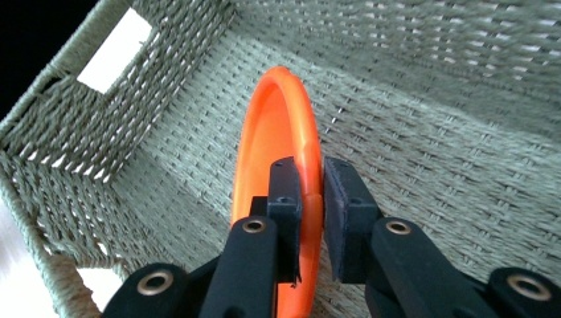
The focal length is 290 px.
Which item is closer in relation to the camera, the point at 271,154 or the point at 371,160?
the point at 271,154

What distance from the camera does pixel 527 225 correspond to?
0.169m

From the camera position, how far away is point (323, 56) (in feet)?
0.876

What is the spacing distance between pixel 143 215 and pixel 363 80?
24.5cm

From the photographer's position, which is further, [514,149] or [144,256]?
[144,256]

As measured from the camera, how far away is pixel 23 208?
0.602 ft

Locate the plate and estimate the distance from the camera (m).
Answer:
(278, 133), 0.194 m

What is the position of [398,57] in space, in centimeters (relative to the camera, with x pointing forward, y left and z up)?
(23.6, -9.8, 8.3)

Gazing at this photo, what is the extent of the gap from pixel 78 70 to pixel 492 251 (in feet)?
1.104

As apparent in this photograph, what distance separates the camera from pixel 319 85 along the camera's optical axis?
0.258m

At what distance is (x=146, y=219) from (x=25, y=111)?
13.3 cm

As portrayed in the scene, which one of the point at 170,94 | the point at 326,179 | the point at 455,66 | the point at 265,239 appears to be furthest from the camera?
the point at 170,94

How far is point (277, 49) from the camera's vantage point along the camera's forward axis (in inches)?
11.50

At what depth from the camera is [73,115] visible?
10.19 inches

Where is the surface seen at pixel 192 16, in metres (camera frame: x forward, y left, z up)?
(0.297, 0.091, 0.147)

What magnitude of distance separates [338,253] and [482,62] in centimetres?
18.9

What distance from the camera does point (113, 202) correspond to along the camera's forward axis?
0.286m

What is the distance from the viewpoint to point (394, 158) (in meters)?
0.211
